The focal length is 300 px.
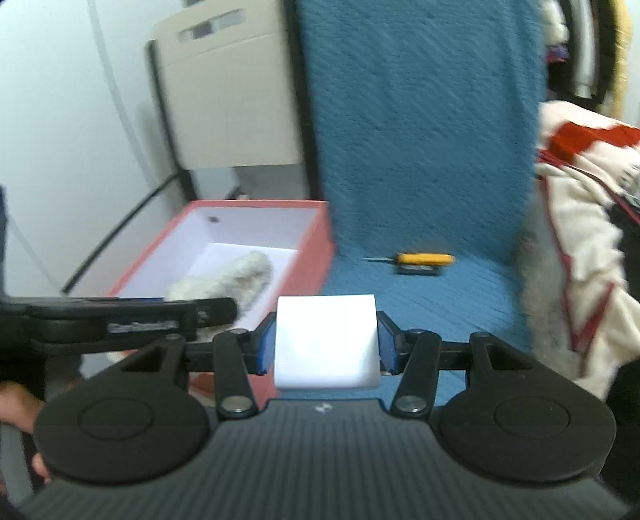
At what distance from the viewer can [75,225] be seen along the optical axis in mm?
460

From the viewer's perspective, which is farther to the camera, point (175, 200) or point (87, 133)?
point (175, 200)

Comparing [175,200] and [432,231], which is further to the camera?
[175,200]

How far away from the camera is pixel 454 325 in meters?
0.413

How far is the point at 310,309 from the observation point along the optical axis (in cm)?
13.4

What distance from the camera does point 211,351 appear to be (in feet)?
0.274

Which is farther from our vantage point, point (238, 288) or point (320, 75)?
point (320, 75)

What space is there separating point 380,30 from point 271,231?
0.417 meters

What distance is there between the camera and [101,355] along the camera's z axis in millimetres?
516

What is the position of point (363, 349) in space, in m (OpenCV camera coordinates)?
(0.017, 0.045, 0.122)

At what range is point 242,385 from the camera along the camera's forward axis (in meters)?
0.063

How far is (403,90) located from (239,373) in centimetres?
42.4

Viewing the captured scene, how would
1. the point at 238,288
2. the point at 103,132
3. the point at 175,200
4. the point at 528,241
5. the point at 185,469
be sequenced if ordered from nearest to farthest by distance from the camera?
1. the point at 185,469
2. the point at 238,288
3. the point at 528,241
4. the point at 103,132
5. the point at 175,200

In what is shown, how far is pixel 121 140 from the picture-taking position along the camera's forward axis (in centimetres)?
54.5

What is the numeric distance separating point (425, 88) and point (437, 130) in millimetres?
66

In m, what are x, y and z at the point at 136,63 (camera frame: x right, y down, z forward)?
(-0.466, -0.454, 0.521)

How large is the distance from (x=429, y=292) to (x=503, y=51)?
40.2 centimetres

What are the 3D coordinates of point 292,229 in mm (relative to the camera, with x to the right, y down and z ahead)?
(-61, -34, 566)

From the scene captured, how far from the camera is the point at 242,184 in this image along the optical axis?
3.555 feet

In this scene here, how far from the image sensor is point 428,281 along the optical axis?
0.491 m

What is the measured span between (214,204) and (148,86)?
38.9 centimetres

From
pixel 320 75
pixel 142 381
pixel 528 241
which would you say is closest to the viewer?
pixel 142 381

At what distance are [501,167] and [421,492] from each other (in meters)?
0.472
